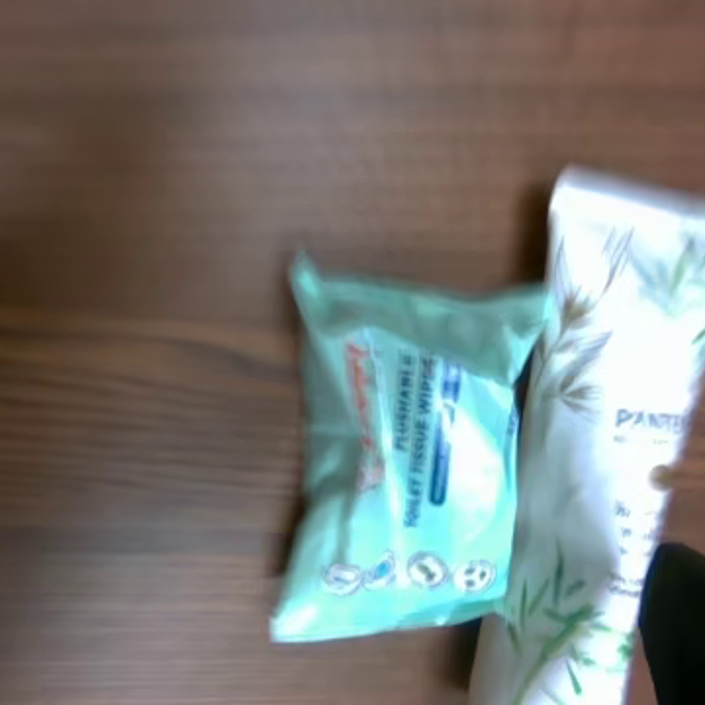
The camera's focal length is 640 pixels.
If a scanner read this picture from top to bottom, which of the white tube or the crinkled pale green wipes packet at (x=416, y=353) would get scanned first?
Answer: the white tube
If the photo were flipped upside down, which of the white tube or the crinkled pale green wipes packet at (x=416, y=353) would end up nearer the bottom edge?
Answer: the white tube
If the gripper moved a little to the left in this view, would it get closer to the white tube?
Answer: no
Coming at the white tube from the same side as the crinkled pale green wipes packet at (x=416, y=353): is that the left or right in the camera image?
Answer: left
